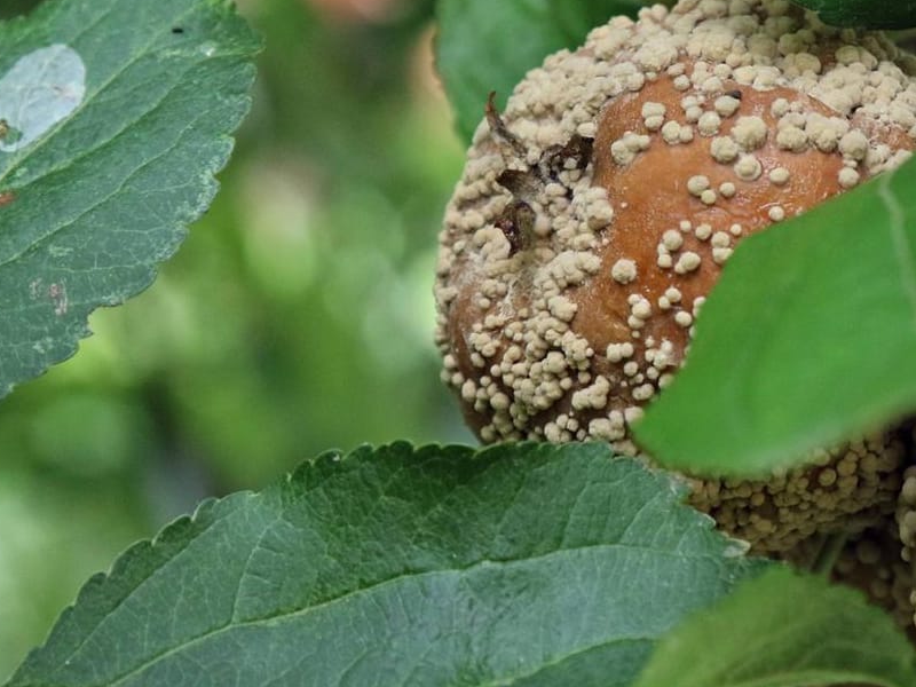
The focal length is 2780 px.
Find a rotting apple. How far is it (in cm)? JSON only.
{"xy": [664, 228], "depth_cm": 29.5}
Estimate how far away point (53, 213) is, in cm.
31.7
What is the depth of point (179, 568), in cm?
30.2
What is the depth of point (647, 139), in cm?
30.1
